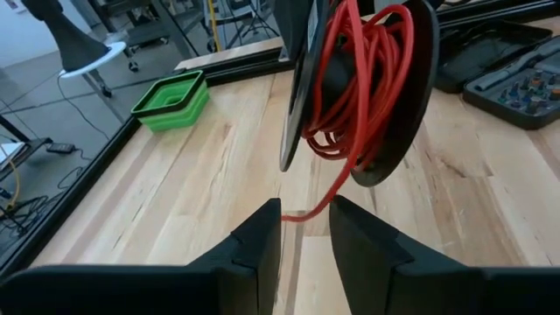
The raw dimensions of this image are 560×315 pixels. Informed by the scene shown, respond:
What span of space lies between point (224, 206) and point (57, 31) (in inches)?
69.15

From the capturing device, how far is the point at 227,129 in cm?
46.4

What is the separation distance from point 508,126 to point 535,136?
0.026 meters

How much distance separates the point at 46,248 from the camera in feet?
1.248

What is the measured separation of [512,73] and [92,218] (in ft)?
1.871

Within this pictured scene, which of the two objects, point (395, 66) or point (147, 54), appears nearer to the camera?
point (395, 66)

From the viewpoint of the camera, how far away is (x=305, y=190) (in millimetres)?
319

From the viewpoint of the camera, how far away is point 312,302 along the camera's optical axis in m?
0.229

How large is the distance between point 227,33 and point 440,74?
266.5 centimetres

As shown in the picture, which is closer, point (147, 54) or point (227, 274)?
point (227, 274)

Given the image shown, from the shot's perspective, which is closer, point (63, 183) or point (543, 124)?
point (543, 124)

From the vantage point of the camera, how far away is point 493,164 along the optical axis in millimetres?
270

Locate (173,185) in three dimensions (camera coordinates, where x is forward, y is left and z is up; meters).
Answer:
(0.398, 0.153, -0.035)

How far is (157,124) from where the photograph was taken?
512mm

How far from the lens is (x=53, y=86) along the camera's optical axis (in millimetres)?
3572

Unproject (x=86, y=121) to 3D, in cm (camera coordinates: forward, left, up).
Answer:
(265.7, 185.5, 37.0)

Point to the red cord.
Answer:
(363, 83)

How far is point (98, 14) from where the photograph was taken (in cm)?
300.4
